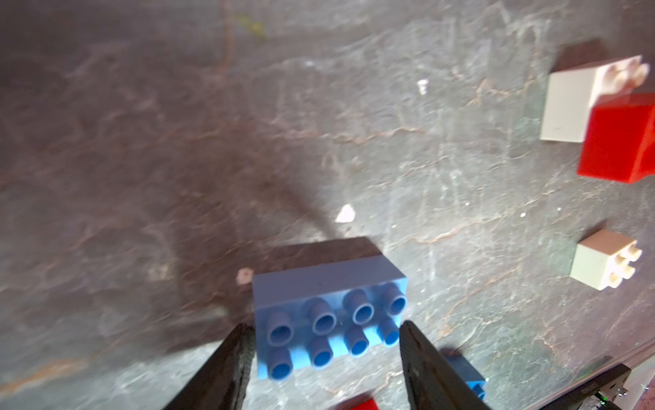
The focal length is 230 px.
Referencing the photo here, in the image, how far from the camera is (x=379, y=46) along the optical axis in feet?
0.28

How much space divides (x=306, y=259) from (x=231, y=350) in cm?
4.1

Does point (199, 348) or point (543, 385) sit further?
point (543, 385)

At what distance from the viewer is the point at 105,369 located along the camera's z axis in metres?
0.09

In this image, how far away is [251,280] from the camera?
0.10 m

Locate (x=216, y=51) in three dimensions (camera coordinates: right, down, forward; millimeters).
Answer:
(-33, -43, 69)

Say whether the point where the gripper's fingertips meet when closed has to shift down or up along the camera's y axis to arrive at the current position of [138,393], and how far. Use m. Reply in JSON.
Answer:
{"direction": "down", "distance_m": 0.021}

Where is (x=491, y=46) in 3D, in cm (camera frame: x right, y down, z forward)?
(7.4, -6.6, 10.2)

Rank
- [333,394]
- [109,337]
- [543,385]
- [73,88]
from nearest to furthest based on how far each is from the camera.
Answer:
[73,88] < [109,337] < [333,394] < [543,385]

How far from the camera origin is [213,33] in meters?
0.07

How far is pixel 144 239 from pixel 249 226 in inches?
1.33

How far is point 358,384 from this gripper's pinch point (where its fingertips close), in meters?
0.07

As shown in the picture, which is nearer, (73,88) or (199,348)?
(73,88)

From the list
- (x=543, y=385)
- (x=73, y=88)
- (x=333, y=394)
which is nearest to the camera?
(x=73, y=88)

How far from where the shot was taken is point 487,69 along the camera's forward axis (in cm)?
10.5

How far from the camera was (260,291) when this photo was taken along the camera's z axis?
8.7 cm

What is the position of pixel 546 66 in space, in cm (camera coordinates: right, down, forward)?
(11.3, -6.6, 11.7)

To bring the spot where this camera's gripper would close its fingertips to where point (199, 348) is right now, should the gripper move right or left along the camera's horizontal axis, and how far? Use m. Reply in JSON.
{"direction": "left", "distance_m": 0.053}

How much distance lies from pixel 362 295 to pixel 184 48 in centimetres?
9.8

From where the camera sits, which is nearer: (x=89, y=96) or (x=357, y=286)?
(x=89, y=96)

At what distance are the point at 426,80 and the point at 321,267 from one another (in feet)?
0.28

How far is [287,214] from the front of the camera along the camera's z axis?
0.09 meters

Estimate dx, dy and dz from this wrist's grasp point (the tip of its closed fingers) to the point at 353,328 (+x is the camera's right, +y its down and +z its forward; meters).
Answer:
(0.011, -0.003, -0.001)

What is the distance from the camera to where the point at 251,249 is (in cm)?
9.1

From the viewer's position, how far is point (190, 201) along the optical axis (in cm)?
7.9

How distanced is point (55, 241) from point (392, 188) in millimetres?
120

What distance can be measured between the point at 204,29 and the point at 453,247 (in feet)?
0.48
